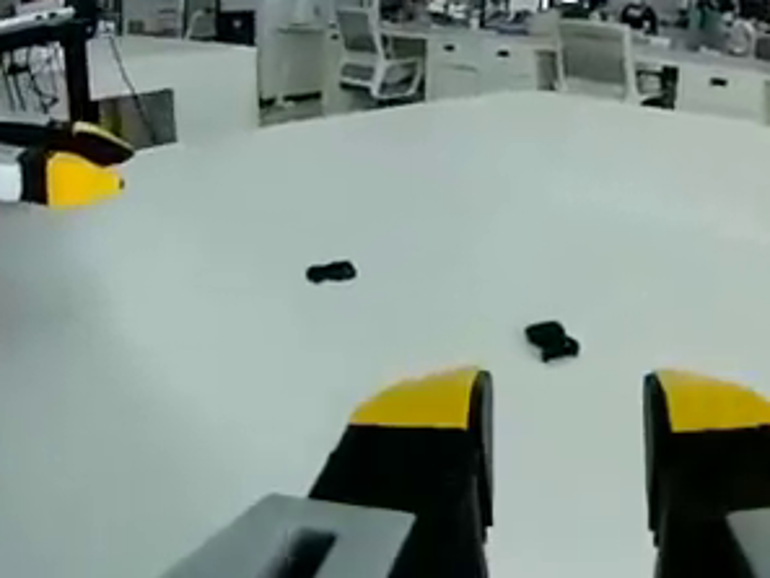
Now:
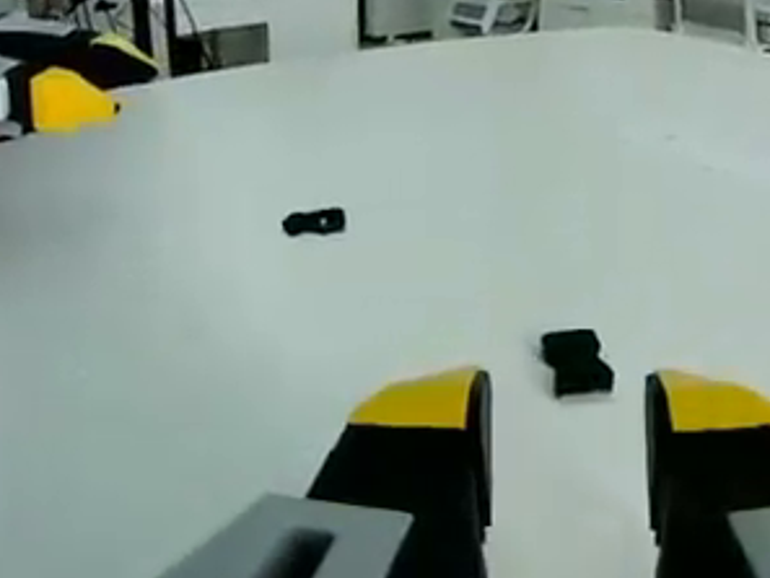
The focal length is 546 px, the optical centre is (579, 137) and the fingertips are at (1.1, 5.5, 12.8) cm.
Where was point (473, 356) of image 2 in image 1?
[472, 357]
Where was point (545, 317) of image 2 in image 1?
[523, 318]
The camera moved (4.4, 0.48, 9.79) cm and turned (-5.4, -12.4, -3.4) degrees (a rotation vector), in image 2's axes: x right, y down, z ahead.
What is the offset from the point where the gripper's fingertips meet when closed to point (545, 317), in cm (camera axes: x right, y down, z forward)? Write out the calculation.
Match in image 1: (523, 318)
Lens distortion: small
Corrected for the turn = (523, 318) rotated by (5.4, 12.4, 3.4) degrees = (633, 262)
Disparity in x = 633 - 545 = 88 px
Pixels from centre = 633 - 579 = 54 px
Depth = (focal length * move right - pixels from centre * move ahead) / disparity = (546 * 4.4 - 54 * 9.79) / 88 = (2402.4 - 528.66) / 88 = 1873.74 / 88 = 21.3 cm
Right of the camera ~ -1.4 cm
Down from the camera ~ 7.3 cm
From the fingertips = (right, down, depth) - fingertips = (-1.4, 7.3, 21.3) - (1.1, 5.5, 12.8) = (-2.5, 1.8, 8.5) cm
Between the fingers? no
